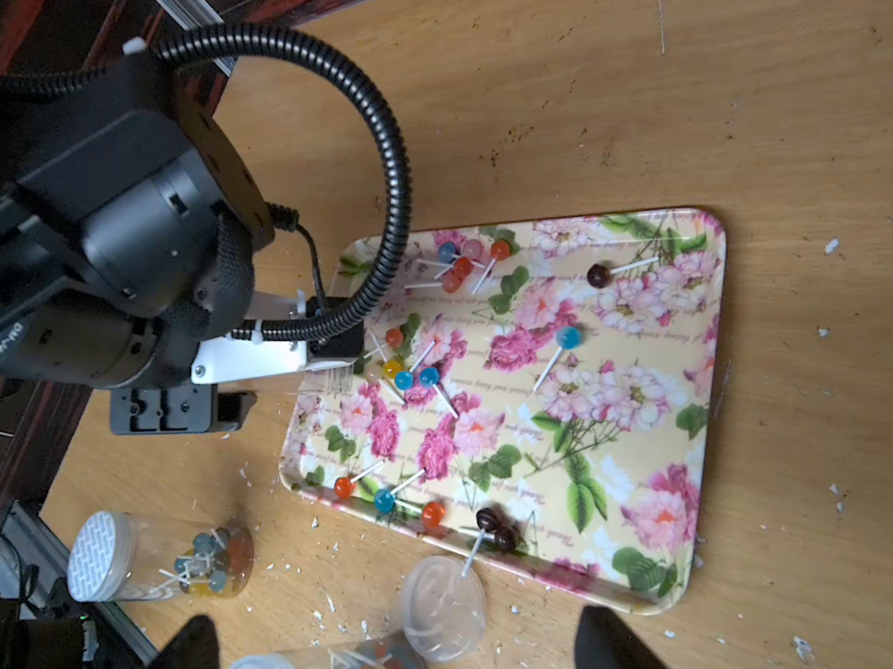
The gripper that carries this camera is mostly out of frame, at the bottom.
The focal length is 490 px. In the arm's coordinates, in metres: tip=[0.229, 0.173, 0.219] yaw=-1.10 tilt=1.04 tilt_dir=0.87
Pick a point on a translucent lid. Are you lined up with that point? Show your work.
Translucent lid: at (97, 568)
Going straight down, the gripper lands at: (616, 628)
Offset right in the image ~ -0.291 m
Offset up in the image ~ 0.028 m
Image right, in the arm's axes = (cos(yaw), sin(yaw)) = (cos(-1.10), sin(-1.10)) = (0.454, -0.891)
Image up, in the arm's axes = (-sin(yaw), cos(yaw)) = (0.891, 0.454)
Move = offset right * image right + offset up * image up = -0.291 * (0.454, -0.891) + 0.028 * (0.891, 0.454) = (-0.107, 0.272) m
New position = tip + move = (0.229, 0.173) + (-0.107, 0.272) = (0.122, 0.445) m
Length of the move = sqrt((-0.107)**2 + 0.272**2) = 0.292 m
Lined up (within 0.02 m)? 0.292 >= 0.02, so no
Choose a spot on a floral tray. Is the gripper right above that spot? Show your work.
Floral tray: at (586, 455)
Going straight down, the gripper lands at: (616, 628)
Offset right in the image ~ 0.001 m
Offset up in the image ~ 0.083 m
Image right, in the arm's axes = (cos(yaw), sin(yaw)) = (cos(-1.10), sin(-1.10)) = (0.454, -0.891)
Image up, in the arm's axes = (-sin(yaw), cos(yaw)) = (0.891, 0.454)
Move = offset right * image right + offset up * image up = 0.001 * (0.454, -0.891) + 0.083 * (0.891, 0.454) = (0.074, 0.037) m
New position = tip + move = (0.229, 0.173) + (0.074, 0.037) = (0.303, 0.210) m
Length of the move = sqrt(0.074**2 + 0.037**2) = 0.083 m
Lined up (within 0.02 m)? 0.083 >= 0.02, so no
